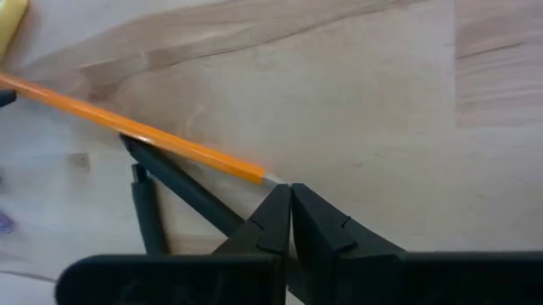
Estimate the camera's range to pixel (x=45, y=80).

It's 15.4 centimetres away.

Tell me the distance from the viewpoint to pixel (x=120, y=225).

Looks like 15.4 centimetres.

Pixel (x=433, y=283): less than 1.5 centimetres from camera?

no

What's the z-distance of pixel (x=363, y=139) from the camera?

About 10.0 centimetres.

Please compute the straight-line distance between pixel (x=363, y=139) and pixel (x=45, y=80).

approx 17.2 centimetres

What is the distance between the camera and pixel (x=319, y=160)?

Its depth is about 10.7 centimetres.

